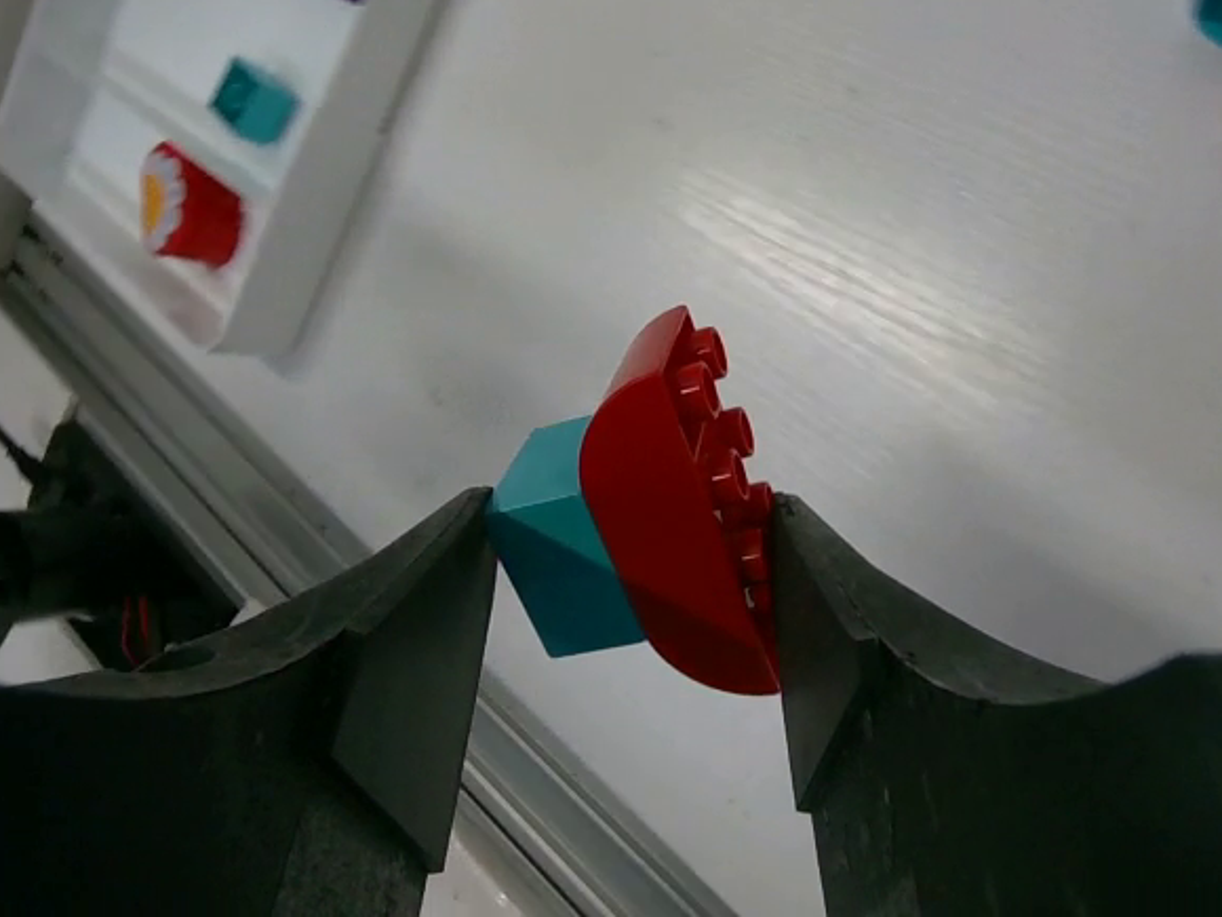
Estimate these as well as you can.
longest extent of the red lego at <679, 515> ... 6.1cm.
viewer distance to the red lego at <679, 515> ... 12.9cm.
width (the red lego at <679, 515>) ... 2.9cm.
